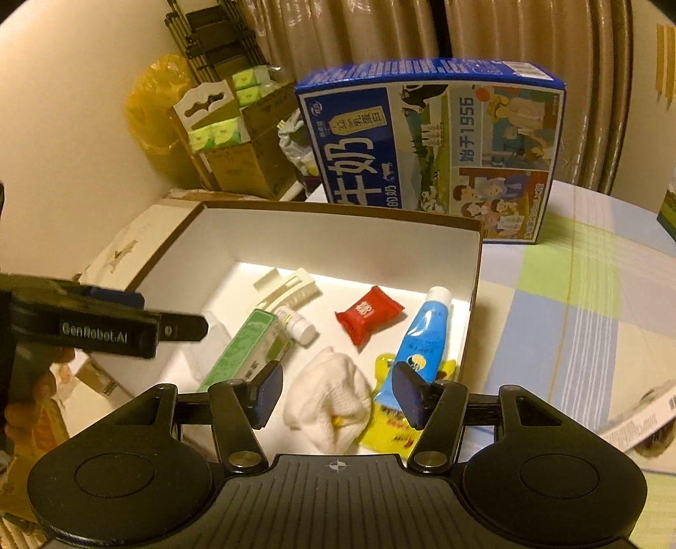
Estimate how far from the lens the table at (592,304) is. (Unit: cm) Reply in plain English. Relative to the camera, the table at (592,304) sits at a depth of 29.3 centimeters.
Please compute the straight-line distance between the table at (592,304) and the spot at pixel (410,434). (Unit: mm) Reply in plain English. The distance of the table at (592,304) from the spot at pixel (410,434) is about 273 millimeters.
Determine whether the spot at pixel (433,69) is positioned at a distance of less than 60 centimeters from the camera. Yes.
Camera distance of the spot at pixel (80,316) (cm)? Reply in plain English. From where the picture was taken, the spot at pixel (80,316) is about 10.8 centimeters away.
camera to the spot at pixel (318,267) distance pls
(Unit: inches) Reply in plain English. Along the camera's viewing axis, the spot at pixel (318,267) is 15.7 inches out.
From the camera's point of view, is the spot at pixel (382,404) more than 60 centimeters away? No.
